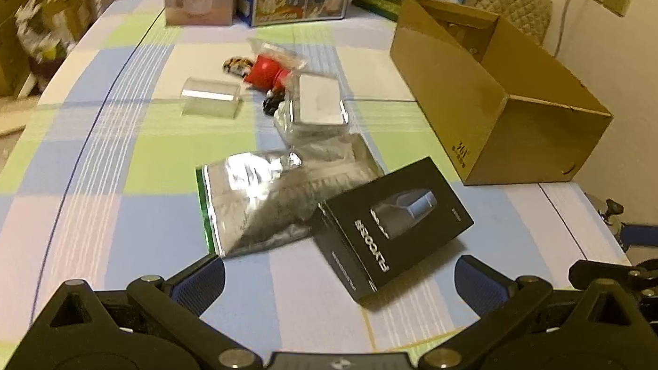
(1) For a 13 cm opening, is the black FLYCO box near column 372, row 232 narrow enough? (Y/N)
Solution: Y
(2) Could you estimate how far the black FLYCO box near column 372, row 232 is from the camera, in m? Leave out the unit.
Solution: 0.267
